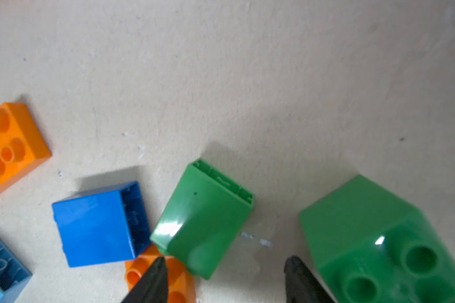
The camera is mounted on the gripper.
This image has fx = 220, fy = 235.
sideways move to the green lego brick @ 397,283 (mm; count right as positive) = 47
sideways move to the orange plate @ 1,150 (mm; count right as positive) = -116
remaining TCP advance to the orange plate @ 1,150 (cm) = 4
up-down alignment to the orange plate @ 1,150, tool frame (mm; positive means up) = 37
